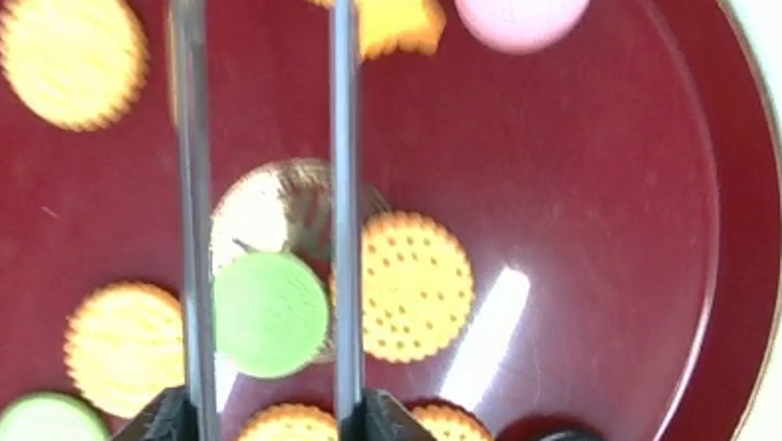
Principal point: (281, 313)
(1) How far and in which direction is the green cookie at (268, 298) from the gripper's fingertips? Give it as x, y, z in cm using camera axes x right, y down, z forward.
Solution: (-0.3, -2.2, 11.7)
